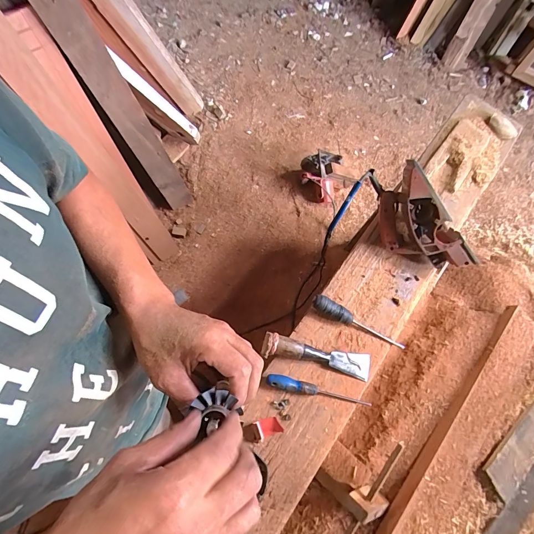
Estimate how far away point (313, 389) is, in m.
0.673
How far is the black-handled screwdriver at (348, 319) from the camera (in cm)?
73.8
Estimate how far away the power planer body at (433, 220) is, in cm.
79.6
